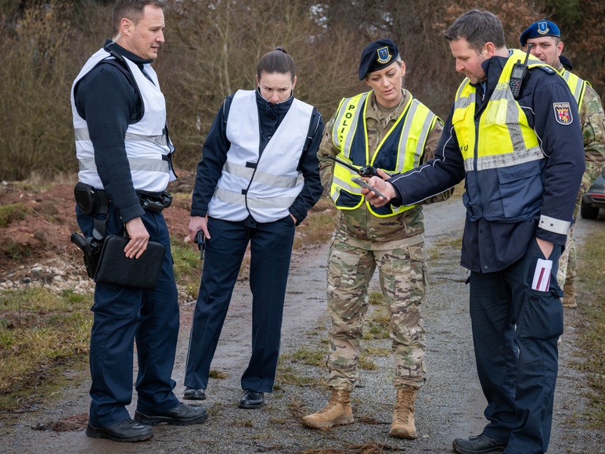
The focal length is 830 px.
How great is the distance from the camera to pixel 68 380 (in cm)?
539

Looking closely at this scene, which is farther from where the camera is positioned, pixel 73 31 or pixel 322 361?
pixel 73 31

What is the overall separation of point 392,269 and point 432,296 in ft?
12.6

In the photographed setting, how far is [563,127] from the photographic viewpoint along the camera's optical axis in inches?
153

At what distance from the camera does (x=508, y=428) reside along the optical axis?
431 cm

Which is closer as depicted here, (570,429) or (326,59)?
(570,429)

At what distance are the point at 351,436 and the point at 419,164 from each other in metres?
1.52

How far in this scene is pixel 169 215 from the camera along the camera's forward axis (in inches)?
465

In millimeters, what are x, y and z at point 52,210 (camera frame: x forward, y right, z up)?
(10605, -3169, 204)

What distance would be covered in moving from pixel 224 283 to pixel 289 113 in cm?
110

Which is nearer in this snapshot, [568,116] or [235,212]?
[568,116]

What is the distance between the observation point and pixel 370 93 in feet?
15.2

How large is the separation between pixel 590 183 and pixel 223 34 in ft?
43.4

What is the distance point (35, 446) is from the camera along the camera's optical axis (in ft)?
13.9

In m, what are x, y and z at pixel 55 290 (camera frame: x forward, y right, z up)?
(8.01, -2.36, -0.60)

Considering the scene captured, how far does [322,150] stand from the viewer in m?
4.74

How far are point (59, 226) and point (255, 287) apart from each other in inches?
217

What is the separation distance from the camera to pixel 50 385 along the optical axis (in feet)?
17.3

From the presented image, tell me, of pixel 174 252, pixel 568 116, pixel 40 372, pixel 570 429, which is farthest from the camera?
pixel 174 252

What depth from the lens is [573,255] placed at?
7100 millimetres

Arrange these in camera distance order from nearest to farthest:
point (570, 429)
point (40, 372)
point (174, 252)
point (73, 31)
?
point (570, 429) → point (40, 372) → point (174, 252) → point (73, 31)

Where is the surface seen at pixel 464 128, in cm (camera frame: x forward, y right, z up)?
(420, 82, 50)

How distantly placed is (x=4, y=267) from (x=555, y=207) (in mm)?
6367
